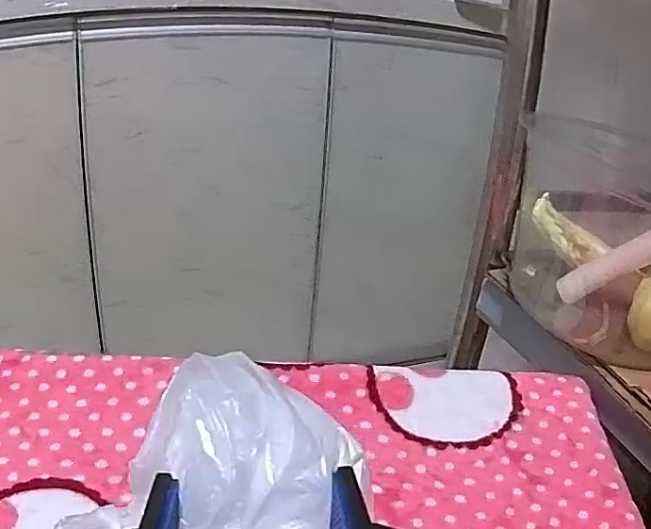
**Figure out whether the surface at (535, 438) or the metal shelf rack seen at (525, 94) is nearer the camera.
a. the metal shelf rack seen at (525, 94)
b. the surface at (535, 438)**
b

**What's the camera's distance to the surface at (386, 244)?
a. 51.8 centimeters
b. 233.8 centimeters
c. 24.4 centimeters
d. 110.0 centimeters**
d

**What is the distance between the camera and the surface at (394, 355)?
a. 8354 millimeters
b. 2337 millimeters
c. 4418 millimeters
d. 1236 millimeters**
d

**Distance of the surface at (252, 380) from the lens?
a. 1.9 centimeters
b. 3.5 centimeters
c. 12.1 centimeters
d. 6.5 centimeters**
c

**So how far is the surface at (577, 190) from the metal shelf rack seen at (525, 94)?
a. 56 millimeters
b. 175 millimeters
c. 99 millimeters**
c

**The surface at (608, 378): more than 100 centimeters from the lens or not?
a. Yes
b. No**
b

